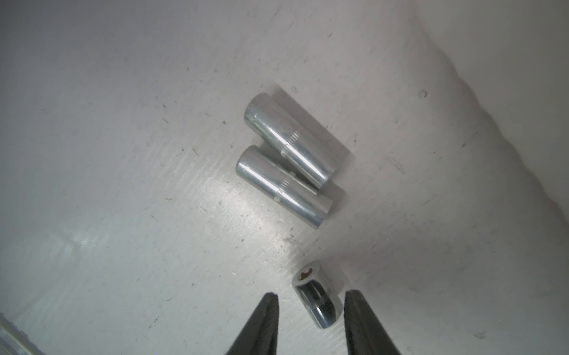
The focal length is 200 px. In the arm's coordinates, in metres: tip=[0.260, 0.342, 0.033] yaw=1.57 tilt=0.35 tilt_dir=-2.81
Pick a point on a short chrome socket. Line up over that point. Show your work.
Short chrome socket: pixel (319, 299)
Going straight down, the gripper lands at: (305, 284)
Offset right in the image ~ 0.007 m
Offset up in the image ~ -0.007 m
Image right, in the arm's axes = (cos(yaw), sin(yaw)) = (cos(1.57), sin(1.57)) = (0.001, 1.000)
Image up, in the arm's axes = (-sin(yaw), cos(yaw)) = (-1.000, 0.001)
Move = offset right * image right + offset up * image up = 0.007 * (0.001, 1.000) + (-0.007) * (-1.000, 0.001) = (0.007, 0.007) m
Target = tip + move = (0.260, 0.342) + (0.007, 0.007) = (0.267, 0.349) m
Distance to move = sqrt(0.007**2 + 0.007**2) = 0.010 m
Lined up before moving (within 0.02 m)? 0.010 < 0.02, so yes
